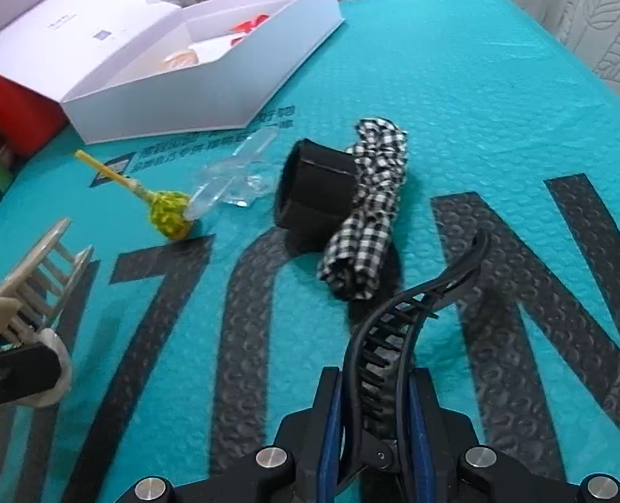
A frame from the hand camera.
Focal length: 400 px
[INFO] depth at the spot at 348,420: 0.103 m
[INFO] depth at the checked scrunchie located at 372,214: 0.166 m
[INFO] depth at the spot at 585,340: 0.121 m
